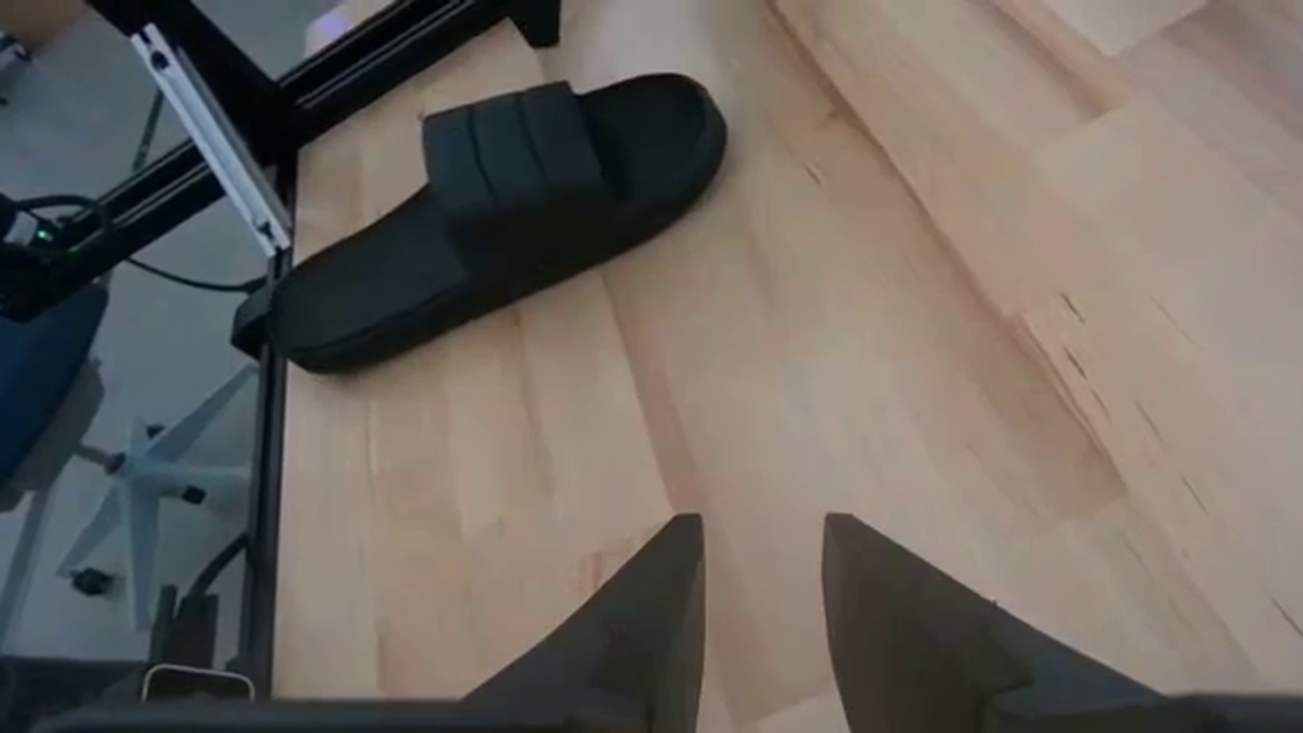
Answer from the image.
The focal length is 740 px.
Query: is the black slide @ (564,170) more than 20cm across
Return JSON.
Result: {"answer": false}
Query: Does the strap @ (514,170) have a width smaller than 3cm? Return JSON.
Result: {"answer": false}
